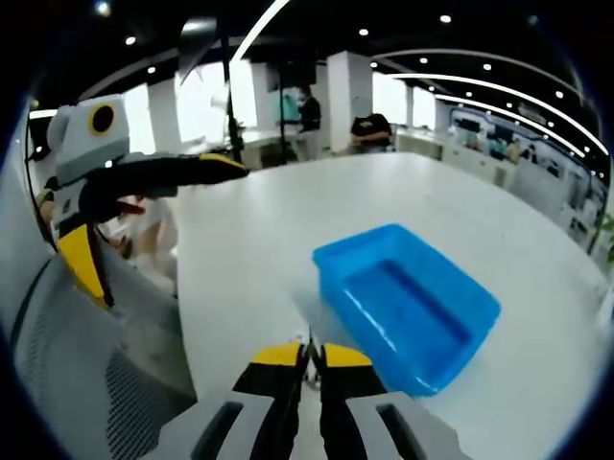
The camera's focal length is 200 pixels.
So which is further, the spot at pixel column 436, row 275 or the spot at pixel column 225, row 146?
spot at pixel column 225, row 146
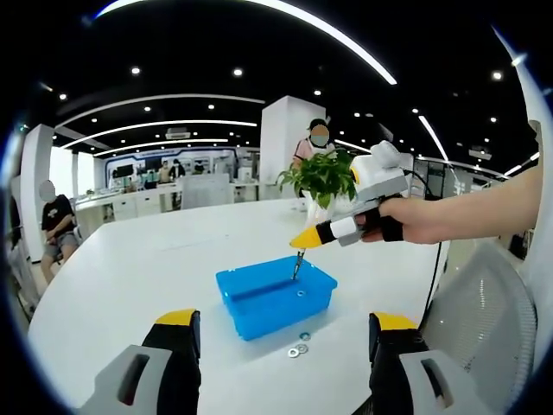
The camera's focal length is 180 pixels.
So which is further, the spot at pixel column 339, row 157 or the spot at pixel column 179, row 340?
spot at pixel column 339, row 157
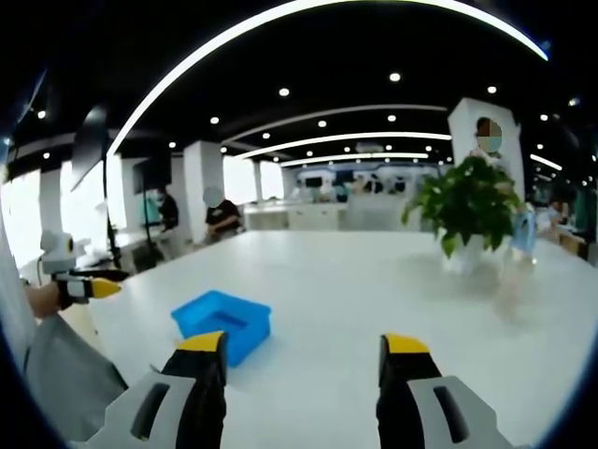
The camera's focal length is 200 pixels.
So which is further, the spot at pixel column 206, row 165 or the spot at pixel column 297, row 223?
spot at pixel column 206, row 165
